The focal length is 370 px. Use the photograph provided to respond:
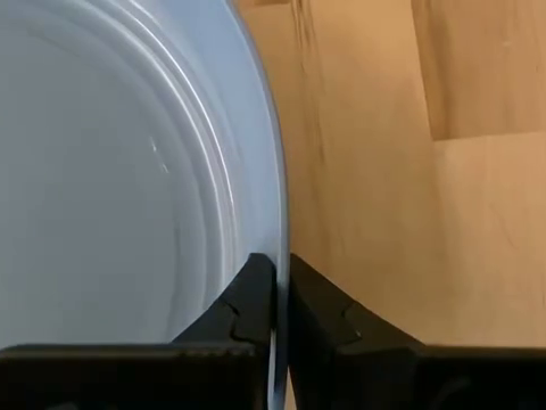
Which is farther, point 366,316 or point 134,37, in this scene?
point 134,37

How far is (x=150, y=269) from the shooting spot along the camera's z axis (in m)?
0.12

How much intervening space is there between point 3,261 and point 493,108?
17.0cm

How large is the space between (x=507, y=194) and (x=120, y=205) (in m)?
0.13

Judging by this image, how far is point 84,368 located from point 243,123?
0.283 feet

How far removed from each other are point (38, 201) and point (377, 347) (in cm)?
11.4

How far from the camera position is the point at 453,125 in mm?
125

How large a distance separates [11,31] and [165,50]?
5.4cm

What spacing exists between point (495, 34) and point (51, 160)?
15.4 centimetres

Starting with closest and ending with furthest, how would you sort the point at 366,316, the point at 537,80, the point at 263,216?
the point at 366,316 < the point at 263,216 < the point at 537,80

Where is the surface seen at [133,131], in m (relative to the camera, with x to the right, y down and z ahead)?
(-0.047, -0.025, 0.120)

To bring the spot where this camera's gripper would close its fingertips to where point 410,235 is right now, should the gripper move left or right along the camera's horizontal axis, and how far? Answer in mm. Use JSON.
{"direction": "right", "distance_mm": 41}

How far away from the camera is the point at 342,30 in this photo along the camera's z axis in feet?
0.41

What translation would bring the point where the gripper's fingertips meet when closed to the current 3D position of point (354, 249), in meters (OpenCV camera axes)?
(0.023, -0.006, 0.010)

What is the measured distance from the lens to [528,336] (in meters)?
0.12

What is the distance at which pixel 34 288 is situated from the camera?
116mm

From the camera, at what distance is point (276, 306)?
87mm

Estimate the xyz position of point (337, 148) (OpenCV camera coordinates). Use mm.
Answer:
(20, -18, 121)

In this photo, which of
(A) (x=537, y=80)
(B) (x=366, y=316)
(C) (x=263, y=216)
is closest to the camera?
(B) (x=366, y=316)

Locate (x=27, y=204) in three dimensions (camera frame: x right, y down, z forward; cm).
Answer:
(-8.2, 0.0, 11.7)

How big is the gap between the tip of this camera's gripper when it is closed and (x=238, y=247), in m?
0.02

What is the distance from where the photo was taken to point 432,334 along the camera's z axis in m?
0.12

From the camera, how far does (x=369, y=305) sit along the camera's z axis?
0.390 ft

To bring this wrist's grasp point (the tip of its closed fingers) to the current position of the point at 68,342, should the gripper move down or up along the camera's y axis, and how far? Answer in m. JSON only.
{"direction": "down", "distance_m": 0.025}

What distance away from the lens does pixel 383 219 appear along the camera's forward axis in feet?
0.40

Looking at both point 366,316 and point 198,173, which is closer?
point 366,316
